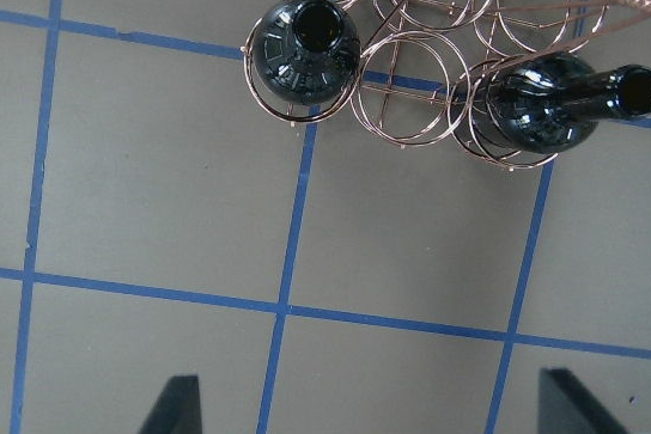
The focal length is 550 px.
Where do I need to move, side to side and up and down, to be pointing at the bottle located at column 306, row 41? left: 2.1 cm; up: 11.5 cm
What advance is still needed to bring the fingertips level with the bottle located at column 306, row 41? 11.8 cm
